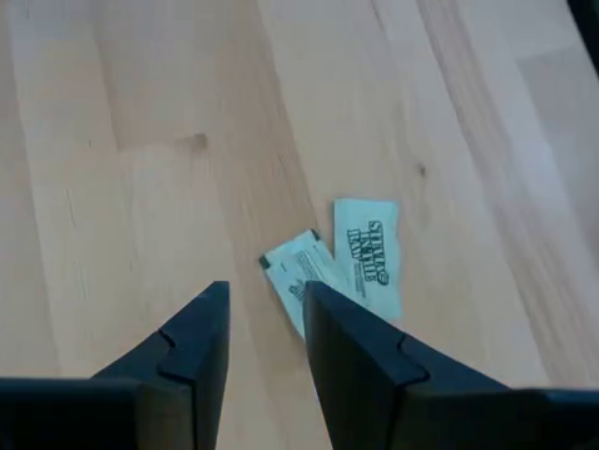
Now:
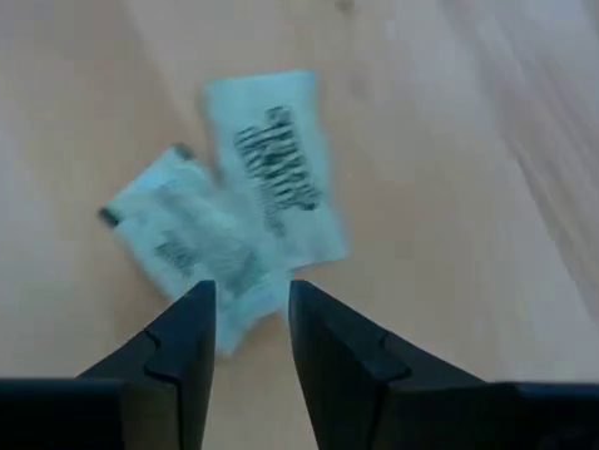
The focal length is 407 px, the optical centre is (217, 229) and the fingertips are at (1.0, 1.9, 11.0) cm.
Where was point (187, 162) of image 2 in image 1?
[317, 241]
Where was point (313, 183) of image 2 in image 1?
[387, 270]
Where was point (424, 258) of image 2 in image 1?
[448, 329]
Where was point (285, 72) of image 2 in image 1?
[382, 201]
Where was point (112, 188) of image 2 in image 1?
[268, 247]
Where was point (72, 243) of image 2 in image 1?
[238, 280]
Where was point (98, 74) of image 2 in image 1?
[273, 180]
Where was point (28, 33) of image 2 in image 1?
[239, 149]
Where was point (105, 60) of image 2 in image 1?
[279, 173]
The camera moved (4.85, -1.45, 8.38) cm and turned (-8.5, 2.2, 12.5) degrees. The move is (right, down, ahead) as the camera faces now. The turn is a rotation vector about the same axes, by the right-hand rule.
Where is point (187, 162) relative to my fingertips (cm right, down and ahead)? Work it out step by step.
In image 1: (317, 241)
Lens distortion: small
Corrected for the turn = (317, 241) rotated by (8.5, -2.2, -12.5) degrees = (295, 161)
Parallax in x = 295 − 187 = 108 px
Pixels from centre = 295 − 217 = 78 px
Depth = (focal length × move right − pixels from centre × move ahead) ÷ parallax = (407 × 4.85 − 78 × 8.38) ÷ 108 = (1973.95 − 653.64) ÷ 108 = 1320.31 ÷ 108 = 12.2 cm
Right of the camera = (x − centre x) × depth ÷ focal length = (187 − 217) × 12.2 ÷ 407 = -0.9 cm
Down from the camera = (y − centre y) × depth ÷ focal length = (162 − 229) × 12.2 ÷ 407 = -2.0 cm
Offset = (right, down, depth) − fingertips = (-0.9, -2.0, 12.2) − (1.0, 1.9, 11.0) = (-1.9, -3.9, 1.2) cm
Between the fingers? no
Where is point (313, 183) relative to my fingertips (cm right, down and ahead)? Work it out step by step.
In image 1: (387, 270)
Lens distortion: small
Corrected for the turn = (387, 270) rotated by (8.5, -2.2, -12.5) degrees = (368, 174)
Parallax in x = 368 − 313 = 55 px
Pixels from centre = 368 − 217 = 151 px
Depth = (focal length × move right − pixels from centre × move ahead) ÷ parallax = (407 × 4.85 − 151 × 8.38) ÷ 55 = (1973.95 − 1265.38) ÷ 55 = 708.57 ÷ 55 = 12.9 cm
Right of the camera = (x − centre x) × depth ÷ focal length = (313 − 217) × 12.9 ÷ 407 = 3.0 cm
Down from the camera = (y − centre y) × depth ÷ focal length = (183 − 229) × 12.9 ÷ 407 = -1.5 cm
Offset = (right, down, depth) − fingertips = (3.0, -1.5, 12.9) − (1.0, 1.9, 11.0) = (2.0, -3.4, 1.9) cm
Between the fingers? no
